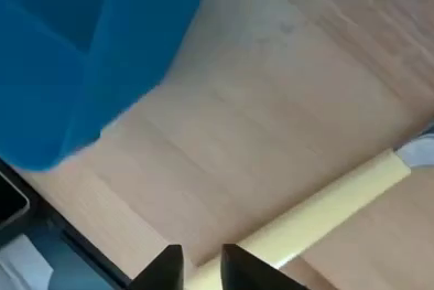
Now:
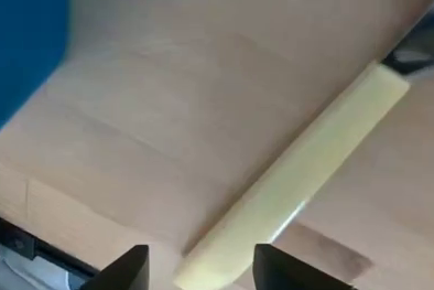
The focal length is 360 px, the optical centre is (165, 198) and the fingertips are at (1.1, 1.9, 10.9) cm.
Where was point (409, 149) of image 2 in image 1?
[400, 219]
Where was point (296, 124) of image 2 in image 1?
[324, 179]
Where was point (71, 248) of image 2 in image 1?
[95, 238]
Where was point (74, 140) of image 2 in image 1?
[143, 151]
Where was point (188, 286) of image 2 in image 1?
out of view
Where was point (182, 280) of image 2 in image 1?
[191, 286]
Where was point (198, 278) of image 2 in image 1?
[207, 286]
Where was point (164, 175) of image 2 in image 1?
[204, 195]
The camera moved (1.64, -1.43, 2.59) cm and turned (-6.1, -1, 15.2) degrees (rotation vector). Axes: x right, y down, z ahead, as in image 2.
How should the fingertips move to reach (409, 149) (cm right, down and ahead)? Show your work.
In image 1: (400, 219)
Lens distortion: small
With the camera's turn undone = (400, 219) rotated by (6.1, 1, -15.2) degrees = (403, 117)
Disparity in y = 117 - 149 = -32 px
Pixels from centre = 117 - 198 = -81 px
Depth = (focal length * move down - pixels from centre * move ahead) / disparity = (360 * (-1.43) - (-81) * 2.59) / (-32) = (-514.8 - (-209.79)) / (-32) = -305.01 / (-32) = 9.5 cm
Right of the camera = (x - centre x) * depth / focal length = (409 - 165) * 9.5 / 360 = 6.4 cm
Down from the camera = (y - centre y) * depth / focal length = (149 - 198) * 9.5 / 360 = -1.3 cm
From the fingertips = (right, down, depth) - fingertips = (6.4, -1.3, 9.5) - (1.1, 1.9, 10.9) = (5.3, -3.2, -1.4) cm
If I closed now, would that point be between the fingertips? no
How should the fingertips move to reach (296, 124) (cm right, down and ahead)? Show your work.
In image 1: (324, 179)
Lens distortion: small
With the camera's turn undone = (324, 179) rotated by (6.1, 1, -15.2) degrees = (318, 97)
Disparity in y = 97 - 124 = -27 px
Pixels from centre = 97 - 198 = -101 px
Depth = (focal length * move down - pixels from centre * move ahead) / disparity = (360 * (-1.43) - (-101) * 2.59) / (-27) = (-514.8 - (-261.59)) / (-27) = -253.21 / (-27) = 9.4 cm
Right of the camera = (x - centre x) * depth / focal length = (296 - 165) * 9.4 / 360 = 3.4 cm
Down from the camera = (y - centre y) * depth / focal length = (124 - 198) * 9.4 / 360 = -1.9 cm
From the fingertips = (right, down, depth) - fingertips = (3.4, -1.9, 9.4) - (1.1, 1.9, 10.9) = (2.3, -3.8, -1.5) cm
If I closed now, would that point be between the fingertips? no
